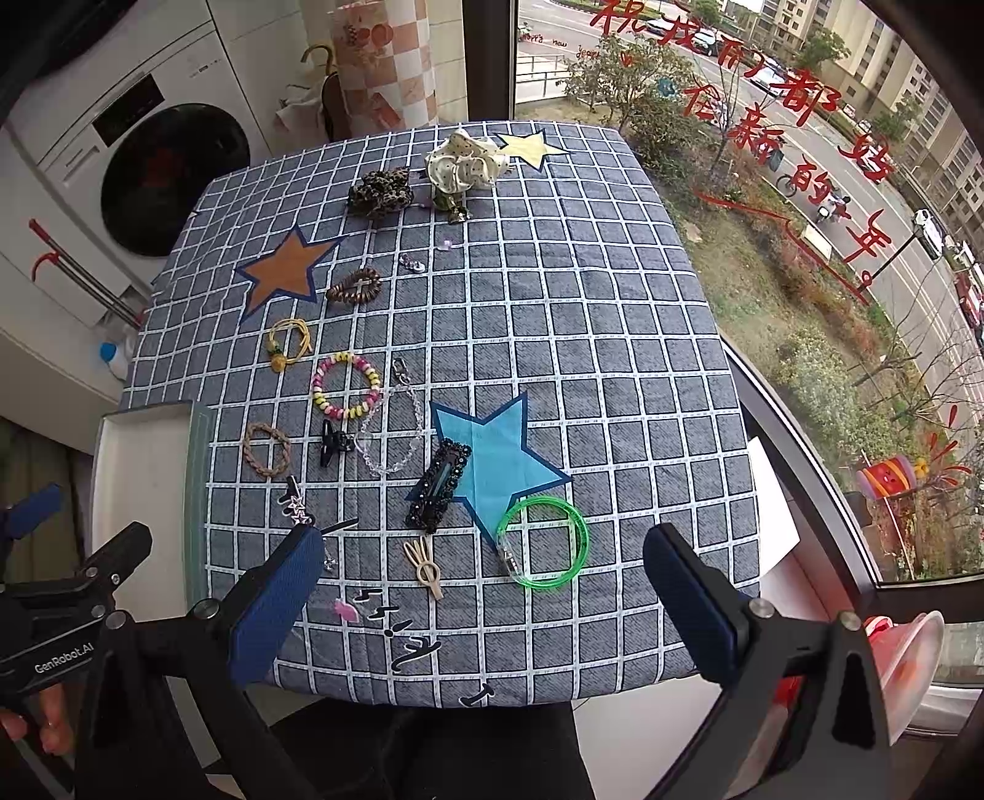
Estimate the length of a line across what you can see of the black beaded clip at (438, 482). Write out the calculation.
Actual size ≈ 8.1 cm
Opposite edges: (416, 528), (458, 443)
Apparent size = √((458 - 416)² + (528 - 443)²) = 95 px
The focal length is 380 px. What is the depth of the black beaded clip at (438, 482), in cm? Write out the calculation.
Distance from the camera = focal length · actual size / apparent size = 380 · 8.1 / 95 = 32.4 cm
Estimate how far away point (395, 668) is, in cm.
26.4
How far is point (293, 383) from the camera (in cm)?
34.8
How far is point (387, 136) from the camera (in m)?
0.487
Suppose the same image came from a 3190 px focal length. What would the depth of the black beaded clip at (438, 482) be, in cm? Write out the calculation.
Distance from the camera = focal length · actual size / apparent size = 3190 · 8.1 / 95 = 272.0 cm
